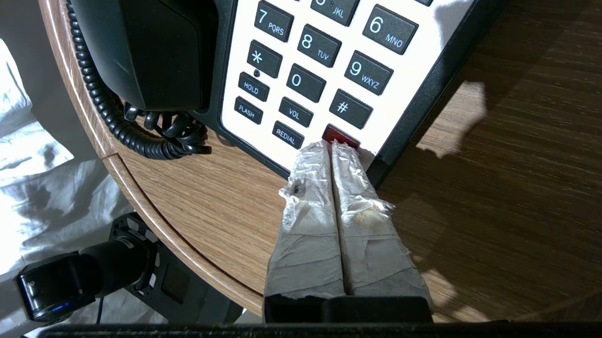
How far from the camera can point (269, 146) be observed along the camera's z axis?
138mm

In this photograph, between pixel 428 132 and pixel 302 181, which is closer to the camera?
pixel 302 181

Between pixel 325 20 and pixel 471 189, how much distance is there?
9.4cm

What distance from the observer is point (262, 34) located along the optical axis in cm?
11.3

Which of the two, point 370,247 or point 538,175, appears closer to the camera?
point 370,247

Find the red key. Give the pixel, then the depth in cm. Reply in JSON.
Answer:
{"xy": [341, 135], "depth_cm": 11.7}

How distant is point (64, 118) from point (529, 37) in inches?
24.30

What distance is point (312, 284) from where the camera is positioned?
71 mm

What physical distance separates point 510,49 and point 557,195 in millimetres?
59

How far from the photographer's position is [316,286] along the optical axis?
7.1 centimetres

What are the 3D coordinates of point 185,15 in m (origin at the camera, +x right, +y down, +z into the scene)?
(-0.043, -0.058, 0.112)

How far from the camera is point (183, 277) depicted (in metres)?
0.500

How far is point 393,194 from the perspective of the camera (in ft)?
0.489

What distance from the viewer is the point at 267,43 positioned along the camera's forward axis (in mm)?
114

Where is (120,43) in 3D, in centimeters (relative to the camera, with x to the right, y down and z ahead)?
(-6.6, -4.7, 10.9)

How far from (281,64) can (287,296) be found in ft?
0.274

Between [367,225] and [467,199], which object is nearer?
[367,225]

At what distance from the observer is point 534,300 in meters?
0.135
